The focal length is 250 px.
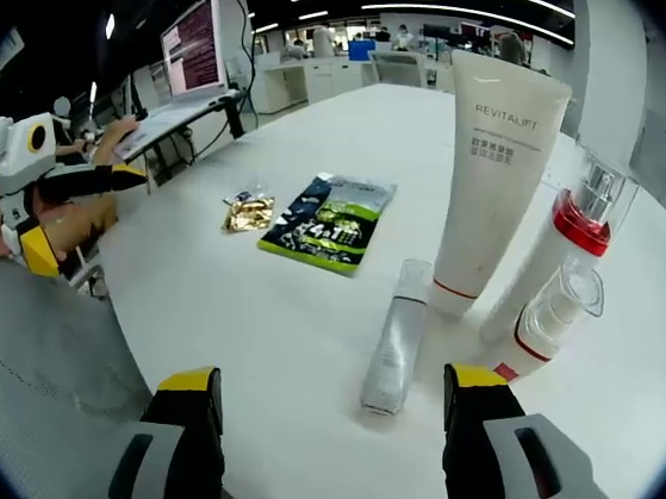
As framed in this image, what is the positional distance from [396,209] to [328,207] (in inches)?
3.26

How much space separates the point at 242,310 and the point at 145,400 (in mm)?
138

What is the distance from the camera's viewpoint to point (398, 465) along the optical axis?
118 mm

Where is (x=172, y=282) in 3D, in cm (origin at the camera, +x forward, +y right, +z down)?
(25.2, -18.9, 3.8)

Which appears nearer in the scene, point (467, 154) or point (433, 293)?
point (467, 154)

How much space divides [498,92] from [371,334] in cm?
18.5

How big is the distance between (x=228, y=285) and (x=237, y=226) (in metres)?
0.091

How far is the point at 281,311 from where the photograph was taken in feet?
0.708

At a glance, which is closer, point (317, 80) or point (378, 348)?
point (378, 348)

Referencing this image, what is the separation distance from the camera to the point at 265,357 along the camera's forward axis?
18.5 centimetres

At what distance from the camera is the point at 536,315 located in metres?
0.084

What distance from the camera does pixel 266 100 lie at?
10.200 feet

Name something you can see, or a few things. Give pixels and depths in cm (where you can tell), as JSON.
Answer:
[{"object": "crinkled gold foil packet", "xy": [244, 212], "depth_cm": 32.2}, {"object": "fallen silver bottle", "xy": [391, 350], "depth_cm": 15.2}, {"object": "small white pump bottle", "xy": [551, 317]}, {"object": "flat glossy dark sachet", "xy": [327, 218], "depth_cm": 29.2}, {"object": "bench", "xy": [253, 317], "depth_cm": 21.4}, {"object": "tall white tube", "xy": [493, 186], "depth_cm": 11.0}]

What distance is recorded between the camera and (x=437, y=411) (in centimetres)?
14.1

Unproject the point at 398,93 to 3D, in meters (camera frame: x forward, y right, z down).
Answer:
(0.777, 0.240, -0.575)

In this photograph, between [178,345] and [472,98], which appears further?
[178,345]

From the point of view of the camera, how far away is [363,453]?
12.8 cm

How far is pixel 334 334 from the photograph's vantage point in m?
0.196
